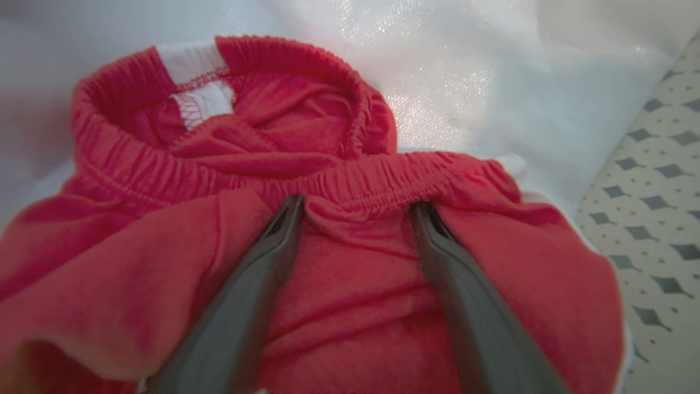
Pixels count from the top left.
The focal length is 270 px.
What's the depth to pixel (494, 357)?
2.2 in

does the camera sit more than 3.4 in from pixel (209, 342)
no

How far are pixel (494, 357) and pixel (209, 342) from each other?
2.4 in

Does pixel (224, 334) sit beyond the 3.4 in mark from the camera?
no

